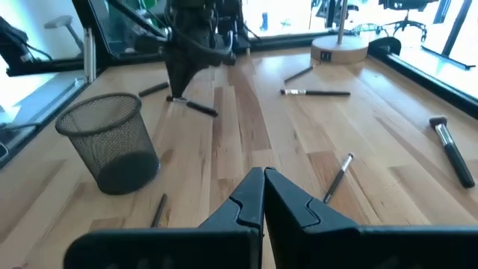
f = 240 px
Input: What's the horizontal offset of the silver ferrule at (441, 128) from the tool tip in this view in m?
Output: right 0.269 m
Input: What's the distance to the silver ferrule at (441, 128) from the camera position in m?
Output: 0.341 m
